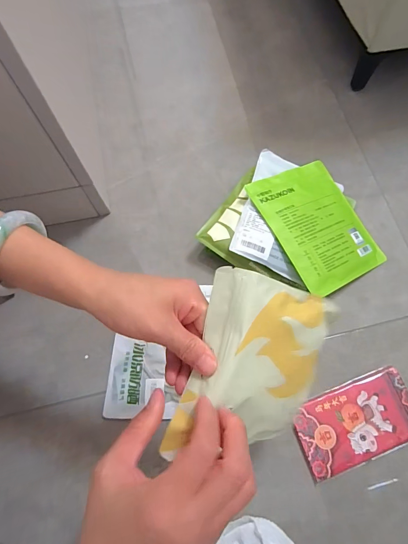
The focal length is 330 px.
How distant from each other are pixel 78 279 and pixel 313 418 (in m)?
0.362

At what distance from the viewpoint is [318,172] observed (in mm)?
560

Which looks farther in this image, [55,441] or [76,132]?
[76,132]

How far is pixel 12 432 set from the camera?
45.7 centimetres

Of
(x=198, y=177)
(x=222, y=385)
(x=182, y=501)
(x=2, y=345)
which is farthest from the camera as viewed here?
(x=198, y=177)

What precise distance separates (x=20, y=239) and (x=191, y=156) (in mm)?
425

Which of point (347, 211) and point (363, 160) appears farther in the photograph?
point (363, 160)

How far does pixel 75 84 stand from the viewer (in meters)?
0.675

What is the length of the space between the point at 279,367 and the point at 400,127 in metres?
0.598

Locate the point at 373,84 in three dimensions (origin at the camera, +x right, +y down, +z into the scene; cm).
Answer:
(35.4, -39.3, 65.3)

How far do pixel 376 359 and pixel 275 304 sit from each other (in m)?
0.297

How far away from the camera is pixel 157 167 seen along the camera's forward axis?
60.8 cm

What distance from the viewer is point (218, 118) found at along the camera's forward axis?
652 millimetres

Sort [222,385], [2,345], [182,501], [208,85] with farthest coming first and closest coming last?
[208,85] > [2,345] > [222,385] > [182,501]

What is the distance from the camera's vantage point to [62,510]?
1.348 ft

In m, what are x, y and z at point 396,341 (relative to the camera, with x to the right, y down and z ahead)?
(0.293, 0.104, 0.476)

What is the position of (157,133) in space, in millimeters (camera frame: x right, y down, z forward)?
(-88, -272, 642)

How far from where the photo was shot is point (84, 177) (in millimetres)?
470

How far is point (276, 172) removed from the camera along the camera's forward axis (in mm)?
541

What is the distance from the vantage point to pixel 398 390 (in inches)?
17.46

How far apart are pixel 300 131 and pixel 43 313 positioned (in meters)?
0.555

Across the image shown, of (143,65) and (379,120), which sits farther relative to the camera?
(143,65)

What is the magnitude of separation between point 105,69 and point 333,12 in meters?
0.507
